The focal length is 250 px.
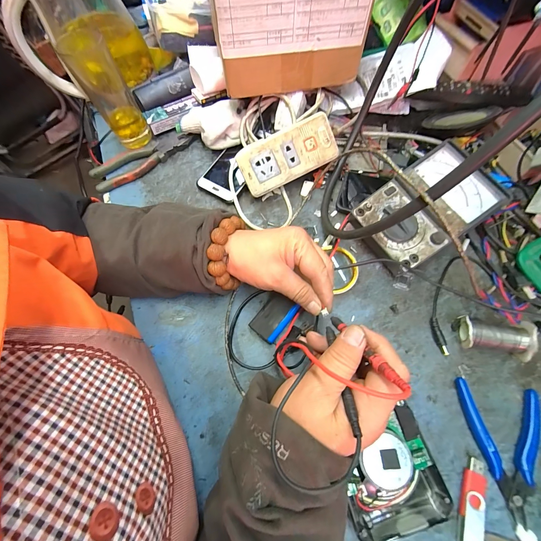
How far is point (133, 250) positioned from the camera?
0.29 meters

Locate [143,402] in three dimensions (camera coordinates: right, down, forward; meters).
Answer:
(-0.103, 0.107, 0.206)

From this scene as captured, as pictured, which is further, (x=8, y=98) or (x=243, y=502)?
(x=8, y=98)

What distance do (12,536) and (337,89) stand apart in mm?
599

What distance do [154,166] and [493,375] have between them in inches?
22.91

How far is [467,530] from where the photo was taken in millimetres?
236

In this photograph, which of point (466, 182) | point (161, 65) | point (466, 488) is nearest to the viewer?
point (466, 488)

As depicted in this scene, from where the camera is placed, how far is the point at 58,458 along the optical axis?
13.7cm

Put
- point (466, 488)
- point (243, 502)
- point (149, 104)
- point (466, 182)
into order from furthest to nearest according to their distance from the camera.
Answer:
point (149, 104) > point (466, 182) > point (466, 488) > point (243, 502)

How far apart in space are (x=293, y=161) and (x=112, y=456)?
38.3 centimetres

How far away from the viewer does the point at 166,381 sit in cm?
31.3

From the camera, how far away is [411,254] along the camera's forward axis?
1.057ft

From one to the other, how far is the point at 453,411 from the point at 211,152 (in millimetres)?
516

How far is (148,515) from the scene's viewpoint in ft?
0.52

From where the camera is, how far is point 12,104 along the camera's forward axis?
1.43 meters

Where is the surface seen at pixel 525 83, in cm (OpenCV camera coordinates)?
(39.9, -29.3, 39.8)

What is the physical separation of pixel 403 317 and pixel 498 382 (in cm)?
12.0

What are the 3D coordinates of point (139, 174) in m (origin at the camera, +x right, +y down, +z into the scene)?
(-0.226, -0.166, 0.437)

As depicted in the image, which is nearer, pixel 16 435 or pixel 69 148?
pixel 16 435

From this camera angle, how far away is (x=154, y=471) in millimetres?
179

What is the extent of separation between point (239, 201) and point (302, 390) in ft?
1.02

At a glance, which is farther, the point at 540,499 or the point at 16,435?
the point at 540,499

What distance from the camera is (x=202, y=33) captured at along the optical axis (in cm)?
49.5
